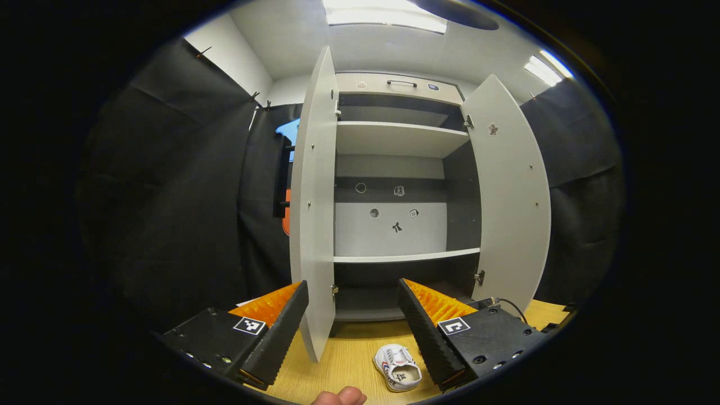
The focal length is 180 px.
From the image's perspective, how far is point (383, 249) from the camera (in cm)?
71.2

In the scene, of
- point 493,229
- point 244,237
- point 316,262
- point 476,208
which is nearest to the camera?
point 316,262

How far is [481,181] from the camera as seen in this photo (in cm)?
45.8

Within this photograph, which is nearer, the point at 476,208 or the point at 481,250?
the point at 481,250

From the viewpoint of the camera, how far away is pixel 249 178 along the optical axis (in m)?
0.812

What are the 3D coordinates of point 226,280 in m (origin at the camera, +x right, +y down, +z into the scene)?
(-0.616, 0.401, 0.593)

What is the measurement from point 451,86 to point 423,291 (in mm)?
834

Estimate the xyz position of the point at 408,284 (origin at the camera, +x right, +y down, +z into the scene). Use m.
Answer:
(0.041, 0.076, 0.133)

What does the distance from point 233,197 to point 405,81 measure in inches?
38.01

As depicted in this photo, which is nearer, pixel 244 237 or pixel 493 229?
pixel 493 229

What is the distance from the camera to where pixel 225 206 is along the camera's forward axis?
683 millimetres

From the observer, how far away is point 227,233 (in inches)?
26.53

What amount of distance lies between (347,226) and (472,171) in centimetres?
52.7

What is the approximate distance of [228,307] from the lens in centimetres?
54.1

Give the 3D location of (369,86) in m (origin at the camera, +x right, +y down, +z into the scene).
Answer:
(0.036, -0.474, 0.512)

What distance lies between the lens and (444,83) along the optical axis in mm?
526

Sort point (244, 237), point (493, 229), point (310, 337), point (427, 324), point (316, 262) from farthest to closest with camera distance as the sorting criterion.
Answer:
point (244, 237)
point (493, 229)
point (316, 262)
point (310, 337)
point (427, 324)

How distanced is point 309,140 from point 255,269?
33.36 inches

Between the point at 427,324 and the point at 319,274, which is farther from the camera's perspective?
the point at 319,274

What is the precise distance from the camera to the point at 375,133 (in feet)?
1.816

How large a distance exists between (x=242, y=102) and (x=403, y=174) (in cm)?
103.0

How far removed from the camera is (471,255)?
0.487 metres

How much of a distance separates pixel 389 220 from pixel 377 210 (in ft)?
0.227
